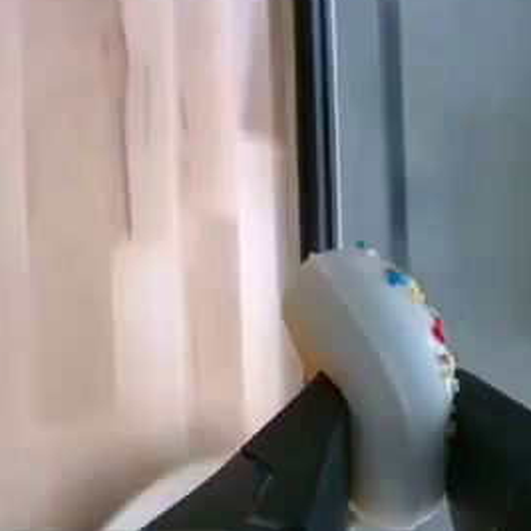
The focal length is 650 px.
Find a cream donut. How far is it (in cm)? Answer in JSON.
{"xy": [362, 323], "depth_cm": 9.4}
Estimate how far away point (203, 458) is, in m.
0.40
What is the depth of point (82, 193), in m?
0.34
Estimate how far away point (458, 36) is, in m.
2.16
